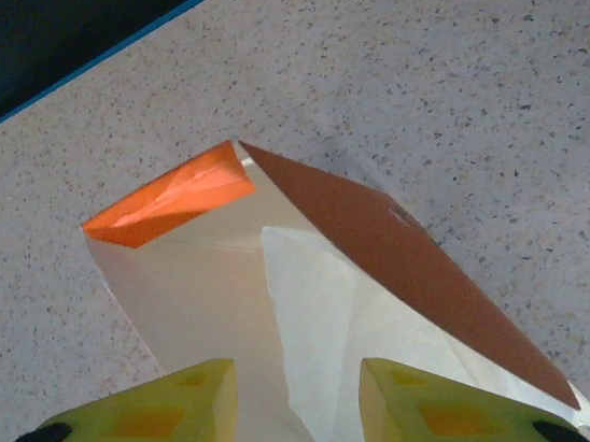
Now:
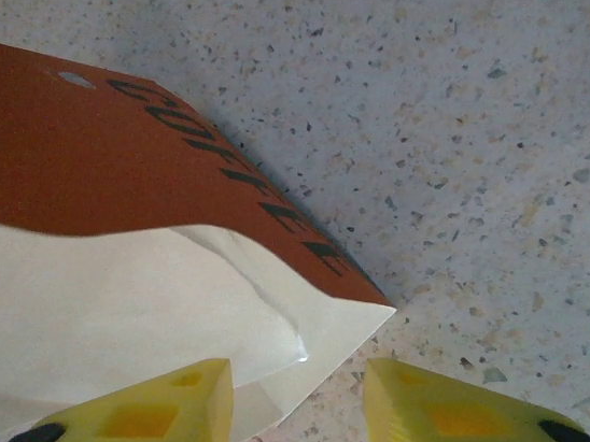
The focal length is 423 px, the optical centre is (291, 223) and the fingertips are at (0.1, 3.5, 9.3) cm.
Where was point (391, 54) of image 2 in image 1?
[588, 132]
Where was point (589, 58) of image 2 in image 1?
out of view
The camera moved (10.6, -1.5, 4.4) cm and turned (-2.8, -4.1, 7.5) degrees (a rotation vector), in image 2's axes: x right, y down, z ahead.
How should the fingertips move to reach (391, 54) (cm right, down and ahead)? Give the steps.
Same point in image 1: (588, 132)
Lens distortion: small
Corrected for the turn = (588, 132) rotated by (2.8, 4.1, -7.5) degrees = (623, 62)
Shift in x = 623 − 391 = 232 px
Pixels from centre = 623 − 291 = 332 px
Depth = (focal length × move right − pixels from centre × move ahead) / shift = (423 × 10.6 − 332 × 4.4) / 232 = (4483.8 − 1460.8) / 232 = 3023 / 232 = 13.0 cm
Right of the camera = (x − centre x) × depth / focal length = (391 − 291) × 13.0 / 423 = 3.1 cm
Down from the camera = (y − centre y) × depth / focal length = (54 − 223) × 13.0 / 423 = -5.2 cm
From the fingertips = (right, down, depth) − fingertips = (3.1, -5.2, 13.0) − (0.1, 3.5, 9.3) = (3.0, -8.7, 3.7) cm
Between the fingers? no
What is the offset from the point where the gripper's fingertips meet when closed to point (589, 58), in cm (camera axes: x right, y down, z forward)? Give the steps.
Same point in image 1: out of view, so can't triangulate
Depth by eye ≈ 10.5 cm
Right of the camera = (x − centre x) × depth / focal length = (589 − 291) × 10.5 / 423 = 7.4 cm
Down from the camera = (y − centre y) × depth / focal length = (58 − 223) × 10.5 / 423 = -4.1 cm
From the fingertips = (right, down, depth) − fingertips = (7.4, -4.1, 10.5) − (0.1, 3.5, 9.3) = (7.3, -7.6, 1.2) cm
Between the fingers? no
